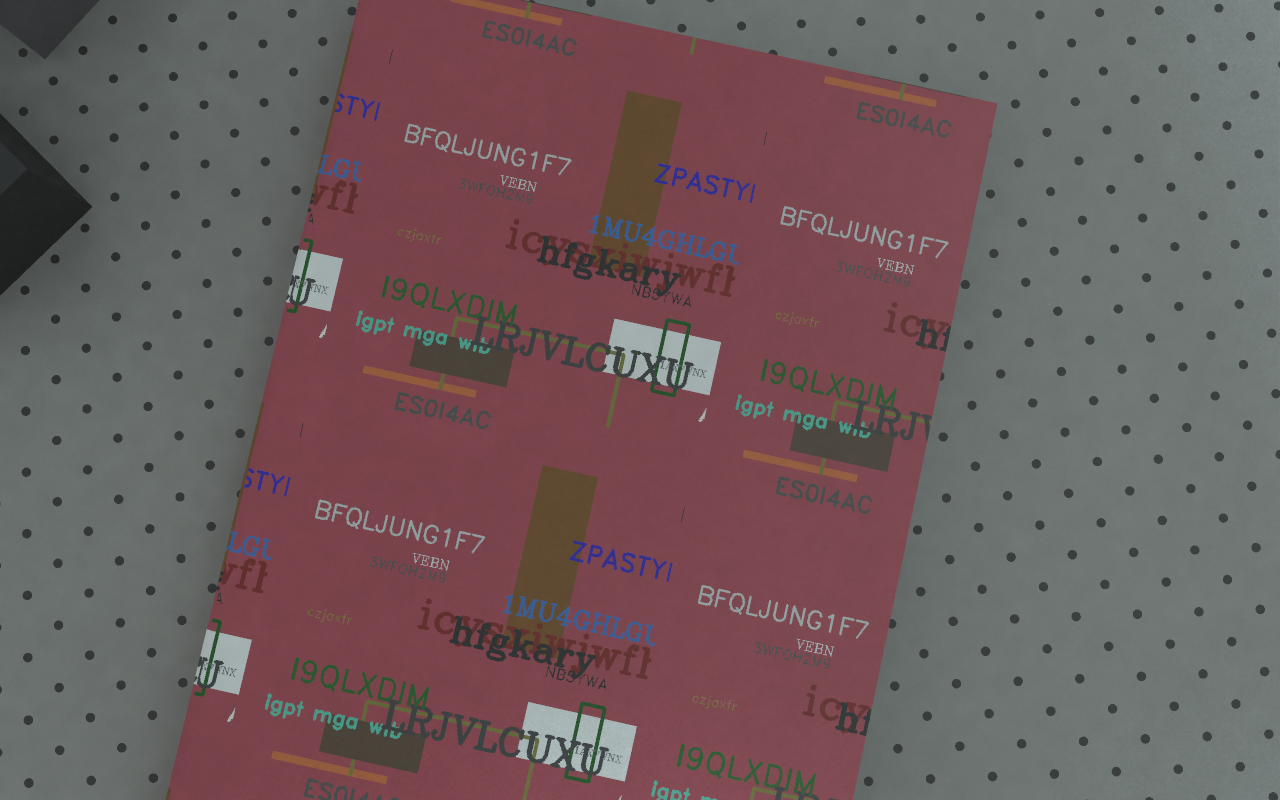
the surface at 566,40 z-depth	401 millimeters.
distance the surface at 350,501 to the surface at 886,264	146 millimeters.
range the surface at 566,40 to the surface at 701,520	126 millimeters.
depth reading for the surface at 701,520	391 millimeters.
the surface at 350,501 distance to camera	391 millimeters.
